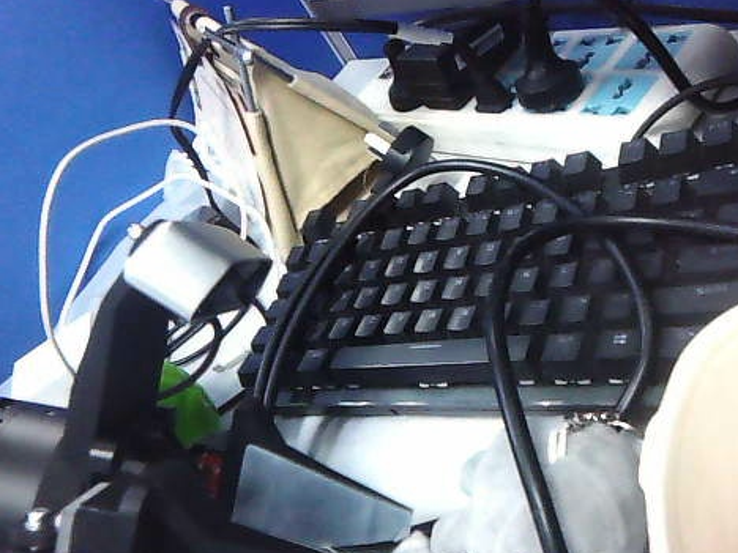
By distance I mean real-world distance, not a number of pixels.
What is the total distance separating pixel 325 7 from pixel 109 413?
0.894 ft

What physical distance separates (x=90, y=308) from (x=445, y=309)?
31.9 centimetres

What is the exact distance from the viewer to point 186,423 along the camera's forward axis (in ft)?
1.26

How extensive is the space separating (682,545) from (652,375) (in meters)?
0.09

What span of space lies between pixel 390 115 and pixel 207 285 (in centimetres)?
33.6

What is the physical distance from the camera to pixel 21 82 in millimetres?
547

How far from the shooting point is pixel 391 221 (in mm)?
417

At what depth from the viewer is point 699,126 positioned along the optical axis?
1.190 feet

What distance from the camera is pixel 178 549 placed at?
0.21 metres

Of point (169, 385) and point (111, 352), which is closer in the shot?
point (111, 352)

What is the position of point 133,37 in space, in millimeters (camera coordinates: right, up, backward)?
(-186, 190, -590)

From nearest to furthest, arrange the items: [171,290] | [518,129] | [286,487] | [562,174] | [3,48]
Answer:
1. [171,290]
2. [286,487]
3. [562,174]
4. [518,129]
5. [3,48]

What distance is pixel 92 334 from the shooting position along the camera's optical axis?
223 millimetres

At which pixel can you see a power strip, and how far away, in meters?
(574, 65), 0.415 meters

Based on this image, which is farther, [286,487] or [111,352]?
[286,487]

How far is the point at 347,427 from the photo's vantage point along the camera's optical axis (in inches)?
15.04

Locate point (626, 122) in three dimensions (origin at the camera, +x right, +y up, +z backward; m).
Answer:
(0.138, 0.083, -0.376)

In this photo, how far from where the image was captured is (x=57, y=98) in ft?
1.85

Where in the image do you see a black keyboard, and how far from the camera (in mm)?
(543, 287), 319 mm
